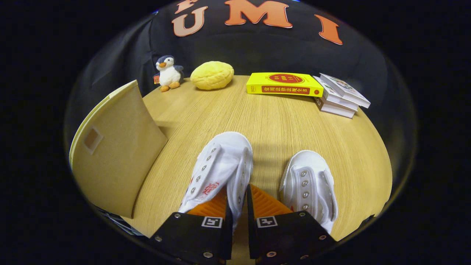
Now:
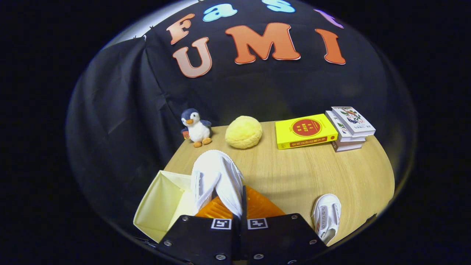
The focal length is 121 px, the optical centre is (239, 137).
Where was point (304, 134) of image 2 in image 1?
[281, 81]
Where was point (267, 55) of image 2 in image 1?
[258, 20]
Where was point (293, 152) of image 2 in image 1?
[265, 98]
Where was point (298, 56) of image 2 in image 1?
[290, 26]
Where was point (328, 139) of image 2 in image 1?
[311, 92]
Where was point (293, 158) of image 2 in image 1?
[263, 103]
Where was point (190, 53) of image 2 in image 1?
[187, 18]
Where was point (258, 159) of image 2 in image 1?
[220, 100]
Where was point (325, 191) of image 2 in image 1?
[304, 148]
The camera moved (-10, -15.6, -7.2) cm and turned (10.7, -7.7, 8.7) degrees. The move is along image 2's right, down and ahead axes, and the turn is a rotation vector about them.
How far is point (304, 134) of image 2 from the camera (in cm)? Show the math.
In image 1: (281, 81)
Lens distortion: too large to triangulate
Estimated depth ≈ 43.6 cm
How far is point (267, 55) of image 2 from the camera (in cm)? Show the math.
In image 1: (258, 20)
Lens distortion: too large to triangulate
Estimated depth ≈ 47.6 cm
